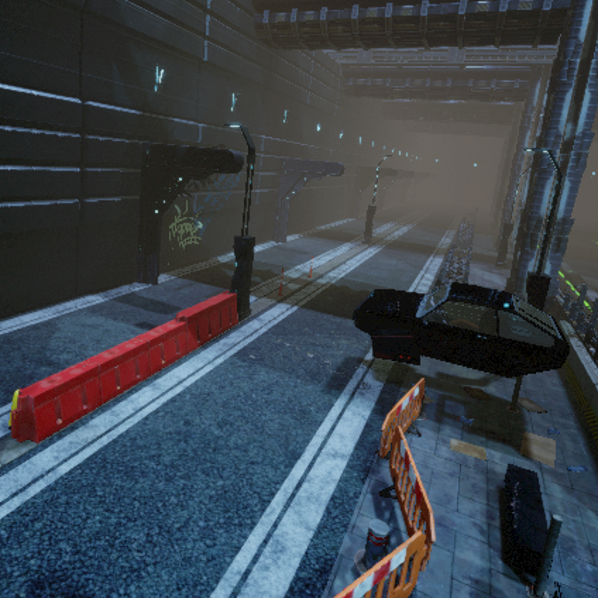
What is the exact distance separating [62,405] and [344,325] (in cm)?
880

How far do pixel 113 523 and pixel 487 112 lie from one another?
4704cm

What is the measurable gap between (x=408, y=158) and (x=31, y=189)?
67682 millimetres

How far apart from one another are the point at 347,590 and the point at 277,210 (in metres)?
22.9

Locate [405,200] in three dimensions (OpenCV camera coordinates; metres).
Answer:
(17.45, -16.85, 76.72)

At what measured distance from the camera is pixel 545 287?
12.4 m

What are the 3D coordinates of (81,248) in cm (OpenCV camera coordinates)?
(-676, -157, 1317)

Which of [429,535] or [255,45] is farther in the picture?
[255,45]

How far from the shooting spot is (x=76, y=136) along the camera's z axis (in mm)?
11716

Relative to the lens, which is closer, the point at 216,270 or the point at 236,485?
the point at 236,485

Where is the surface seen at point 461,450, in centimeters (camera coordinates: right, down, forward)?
(283, 262, 884)

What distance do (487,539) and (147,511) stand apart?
4.64 m

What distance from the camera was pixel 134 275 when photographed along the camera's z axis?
15.9 m

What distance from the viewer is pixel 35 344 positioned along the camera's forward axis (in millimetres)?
10182

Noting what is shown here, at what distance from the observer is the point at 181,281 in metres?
16.5

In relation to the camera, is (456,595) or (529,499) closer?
(456,595)

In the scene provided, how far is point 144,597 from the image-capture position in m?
5.18

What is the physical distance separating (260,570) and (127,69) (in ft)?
45.0

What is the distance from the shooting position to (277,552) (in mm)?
6066

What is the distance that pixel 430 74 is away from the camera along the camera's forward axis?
3041 cm

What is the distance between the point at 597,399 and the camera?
33.3 ft

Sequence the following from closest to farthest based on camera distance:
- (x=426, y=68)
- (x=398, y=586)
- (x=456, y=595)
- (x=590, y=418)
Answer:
(x=398, y=586)
(x=456, y=595)
(x=590, y=418)
(x=426, y=68)

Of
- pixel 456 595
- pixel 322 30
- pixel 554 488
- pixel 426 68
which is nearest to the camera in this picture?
pixel 456 595
